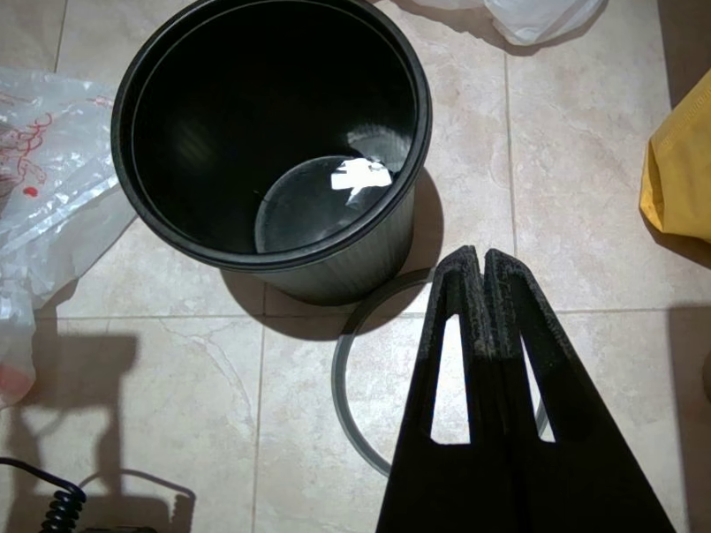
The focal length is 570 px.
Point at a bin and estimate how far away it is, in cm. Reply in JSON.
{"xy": [223, 101], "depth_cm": 55.9}
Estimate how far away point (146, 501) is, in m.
0.630
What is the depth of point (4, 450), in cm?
64.5
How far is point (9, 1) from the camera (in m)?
0.782
